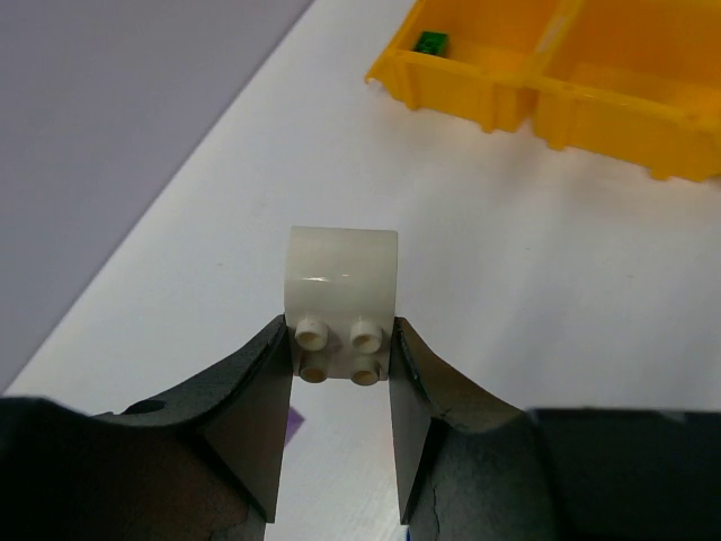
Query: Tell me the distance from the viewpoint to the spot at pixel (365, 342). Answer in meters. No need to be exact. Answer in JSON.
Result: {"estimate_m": 0.13}
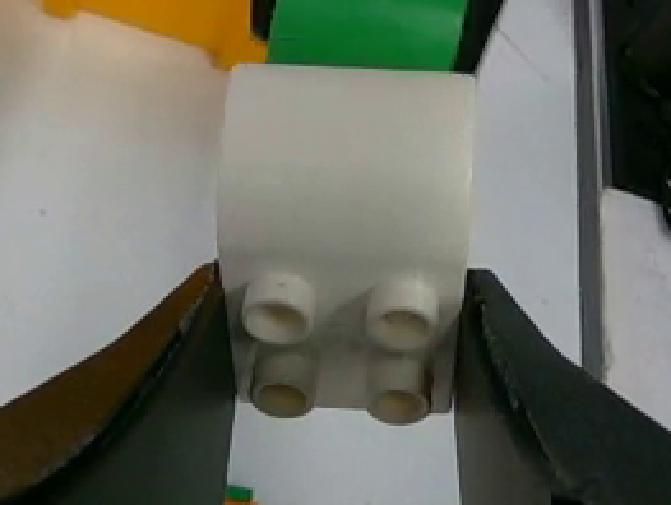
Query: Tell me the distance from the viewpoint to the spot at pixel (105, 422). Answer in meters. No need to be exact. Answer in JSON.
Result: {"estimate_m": 0.09}
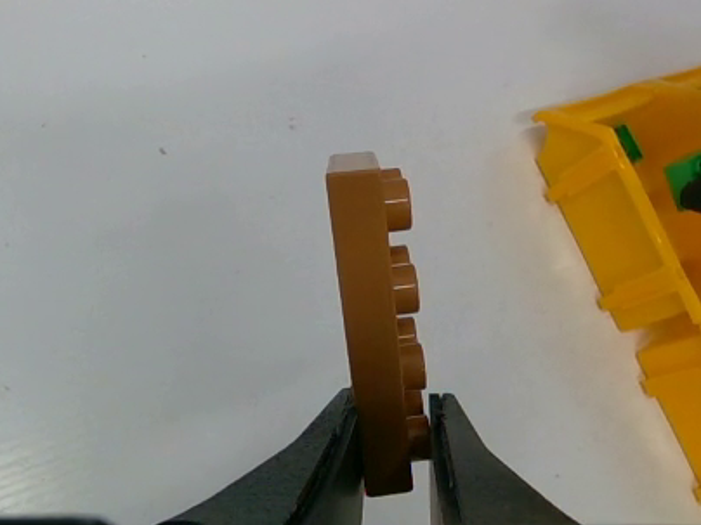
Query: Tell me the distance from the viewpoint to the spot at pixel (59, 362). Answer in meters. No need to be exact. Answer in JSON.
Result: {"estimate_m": 0.35}
